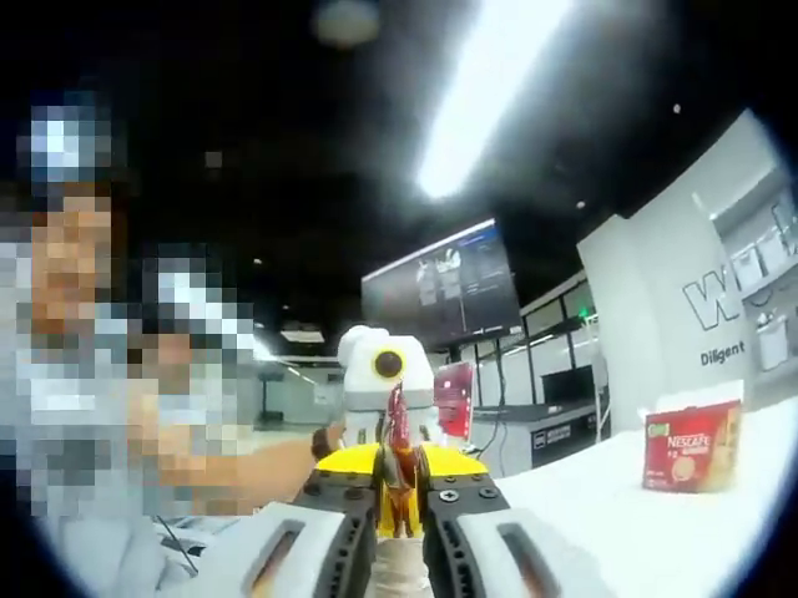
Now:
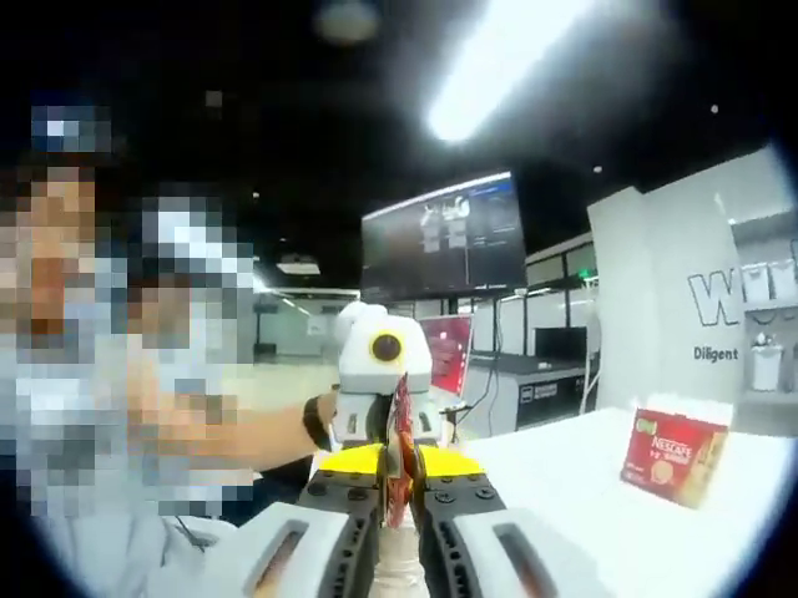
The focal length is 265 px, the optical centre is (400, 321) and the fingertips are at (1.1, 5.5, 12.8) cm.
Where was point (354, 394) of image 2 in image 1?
[361, 412]
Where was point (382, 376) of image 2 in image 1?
[385, 392]
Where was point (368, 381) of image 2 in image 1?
[373, 398]
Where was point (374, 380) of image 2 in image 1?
[379, 396]
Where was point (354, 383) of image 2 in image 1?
[360, 400]
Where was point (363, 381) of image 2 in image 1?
[368, 398]
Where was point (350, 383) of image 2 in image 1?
[357, 400]
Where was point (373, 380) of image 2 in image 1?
[377, 396]
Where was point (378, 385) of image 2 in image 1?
[383, 401]
